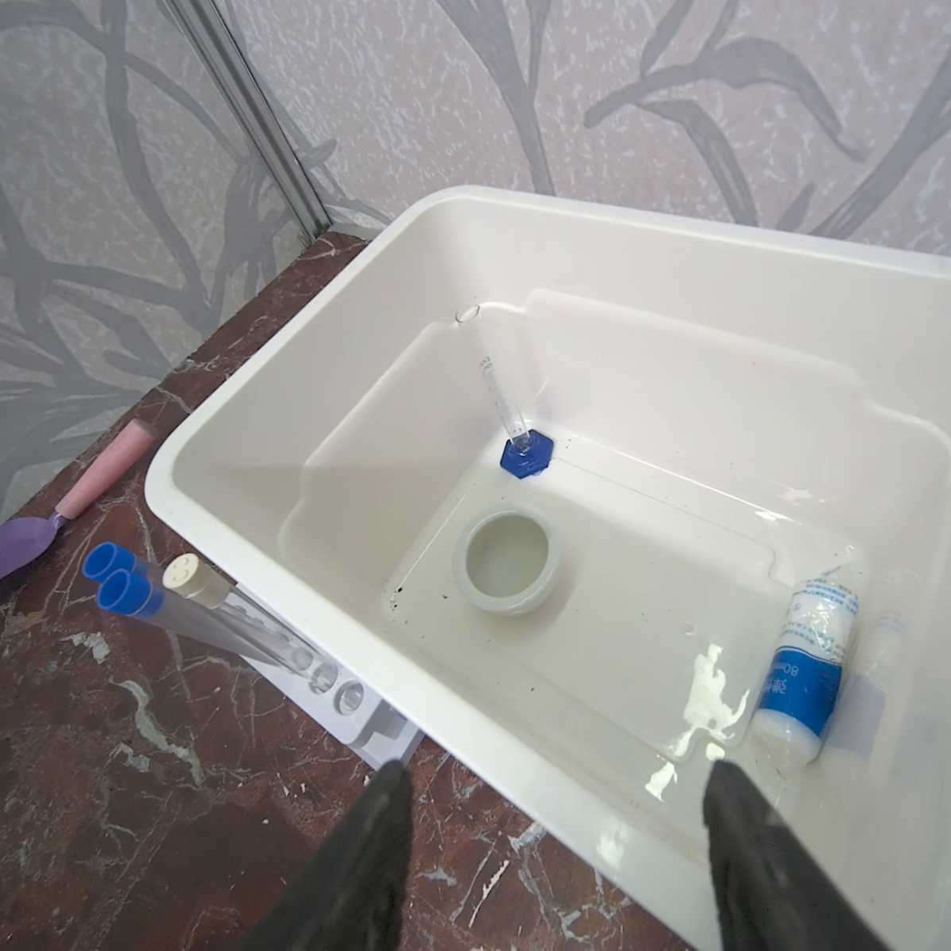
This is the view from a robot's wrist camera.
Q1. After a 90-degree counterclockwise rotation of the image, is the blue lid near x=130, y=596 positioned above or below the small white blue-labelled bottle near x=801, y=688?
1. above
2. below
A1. 2. below

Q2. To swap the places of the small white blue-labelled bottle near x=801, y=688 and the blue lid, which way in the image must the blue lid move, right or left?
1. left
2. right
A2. 2. right

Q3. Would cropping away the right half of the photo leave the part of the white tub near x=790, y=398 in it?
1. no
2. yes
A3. 1. no

